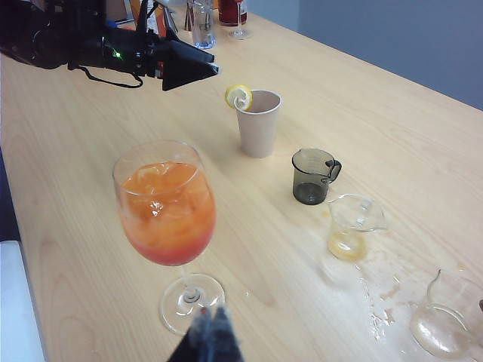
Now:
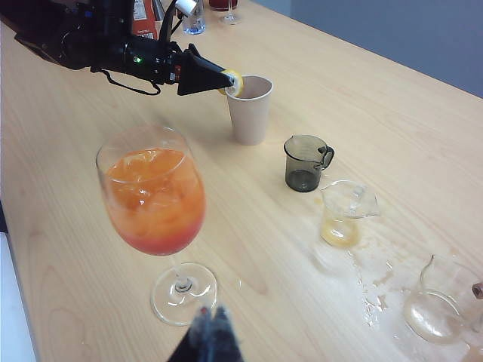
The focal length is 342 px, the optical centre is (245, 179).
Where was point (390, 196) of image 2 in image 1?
[397, 210]
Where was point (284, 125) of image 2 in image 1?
[292, 138]
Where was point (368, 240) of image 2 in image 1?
[375, 253]
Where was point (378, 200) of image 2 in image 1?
[385, 214]
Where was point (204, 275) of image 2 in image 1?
[212, 286]
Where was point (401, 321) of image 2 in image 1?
[408, 336]
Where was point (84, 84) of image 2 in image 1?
[97, 96]
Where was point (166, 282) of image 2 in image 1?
[175, 292]
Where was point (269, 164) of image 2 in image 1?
[276, 176]
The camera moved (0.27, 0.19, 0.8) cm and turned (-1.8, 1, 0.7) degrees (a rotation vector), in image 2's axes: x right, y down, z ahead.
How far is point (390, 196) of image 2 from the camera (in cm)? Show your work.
Same point in image 1: (397, 210)
Lens distortion: small
Without the rotation = (397, 210) rotated by (1.8, -1, -0.7) degrees = (390, 197)
Disparity in y = 197 - 196 = 1 px, too small to triangulate
Estimated depth ≈ 47.6 cm
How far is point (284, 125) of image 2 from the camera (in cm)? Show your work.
Same point in image 1: (292, 138)
Lens distortion: small
Without the rotation = (292, 138) rotated by (1.8, -1, -0.7) degrees = (286, 127)
Disparity in x = 286 - 284 = 2 px, too small to triangulate
Estimated depth ≈ 60.8 cm
